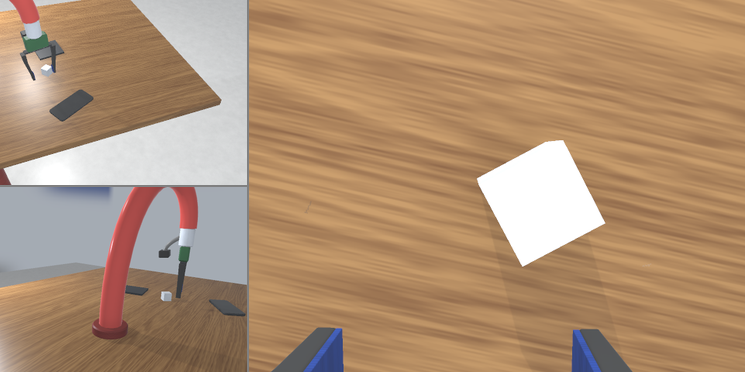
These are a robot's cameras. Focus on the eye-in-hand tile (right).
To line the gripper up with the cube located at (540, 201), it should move 26 mm right and 47 mm up.
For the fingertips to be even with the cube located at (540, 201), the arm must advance 7 mm.
